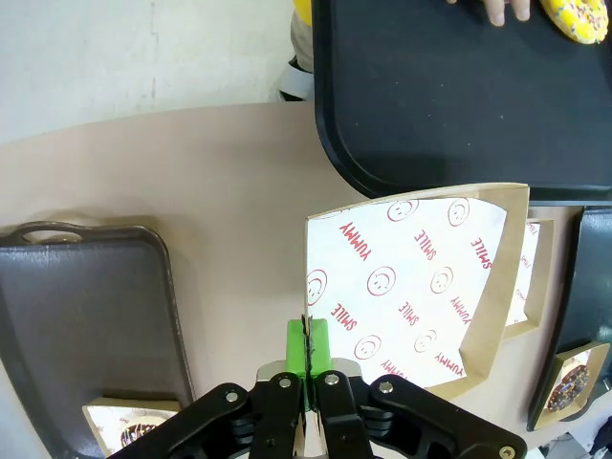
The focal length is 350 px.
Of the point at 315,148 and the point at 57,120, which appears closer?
the point at 315,148

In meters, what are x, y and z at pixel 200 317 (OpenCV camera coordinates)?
(-0.110, 0.088, 0.345)

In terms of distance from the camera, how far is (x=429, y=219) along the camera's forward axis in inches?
6.42

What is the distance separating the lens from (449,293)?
184 millimetres

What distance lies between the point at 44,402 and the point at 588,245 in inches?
31.57

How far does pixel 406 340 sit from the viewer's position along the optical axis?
0.607ft

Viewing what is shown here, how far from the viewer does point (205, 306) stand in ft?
1.126

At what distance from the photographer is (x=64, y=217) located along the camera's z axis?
0.308 m

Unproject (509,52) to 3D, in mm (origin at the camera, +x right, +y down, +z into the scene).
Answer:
(171, -152, 226)

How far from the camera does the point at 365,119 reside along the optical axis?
213mm

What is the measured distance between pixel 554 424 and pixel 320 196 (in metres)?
0.619

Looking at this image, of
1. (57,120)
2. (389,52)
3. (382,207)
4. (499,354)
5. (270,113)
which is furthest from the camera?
(57,120)

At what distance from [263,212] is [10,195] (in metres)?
0.304

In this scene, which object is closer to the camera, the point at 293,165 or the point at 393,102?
the point at 393,102

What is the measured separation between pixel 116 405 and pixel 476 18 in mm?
537

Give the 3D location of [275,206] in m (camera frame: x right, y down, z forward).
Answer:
(-0.028, -0.027, 0.328)

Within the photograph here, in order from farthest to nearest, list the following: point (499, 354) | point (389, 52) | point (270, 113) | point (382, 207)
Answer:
1. point (499, 354)
2. point (270, 113)
3. point (389, 52)
4. point (382, 207)

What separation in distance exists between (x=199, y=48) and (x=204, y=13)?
13.7 cm

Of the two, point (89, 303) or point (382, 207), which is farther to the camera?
point (89, 303)

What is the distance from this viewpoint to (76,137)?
293 mm

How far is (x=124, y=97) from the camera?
104.8 cm

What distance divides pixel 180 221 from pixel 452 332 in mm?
258

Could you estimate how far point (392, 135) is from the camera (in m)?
0.218
